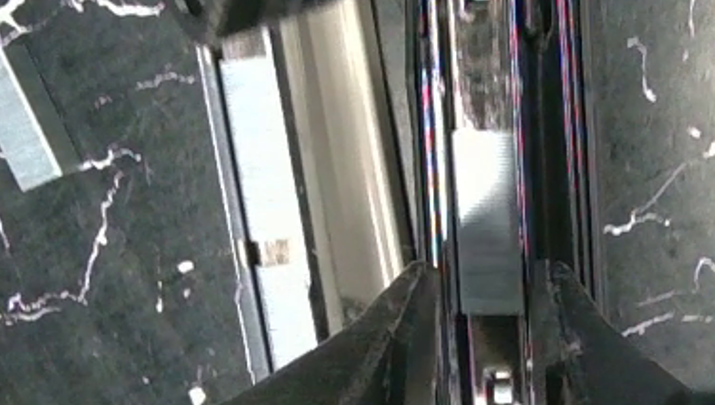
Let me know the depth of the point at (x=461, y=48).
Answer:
That's 0.151 m.
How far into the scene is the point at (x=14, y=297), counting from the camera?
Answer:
I'd say 0.233 m.
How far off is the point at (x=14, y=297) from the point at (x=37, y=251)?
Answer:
It comes to 0.015 m.
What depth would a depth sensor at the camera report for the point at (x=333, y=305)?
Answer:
Maybe 0.173 m.
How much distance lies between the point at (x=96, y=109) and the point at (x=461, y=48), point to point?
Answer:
Straight line: 0.099 m.
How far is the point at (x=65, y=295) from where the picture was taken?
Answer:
Roughly 0.227 m.
